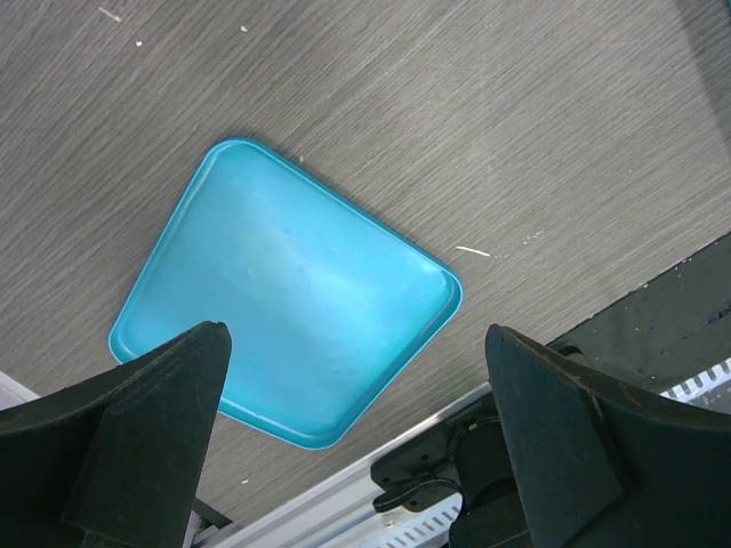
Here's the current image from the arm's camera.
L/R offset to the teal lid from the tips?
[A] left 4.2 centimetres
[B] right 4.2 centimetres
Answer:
[A]
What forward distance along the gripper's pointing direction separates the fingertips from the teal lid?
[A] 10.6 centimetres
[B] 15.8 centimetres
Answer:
[A]
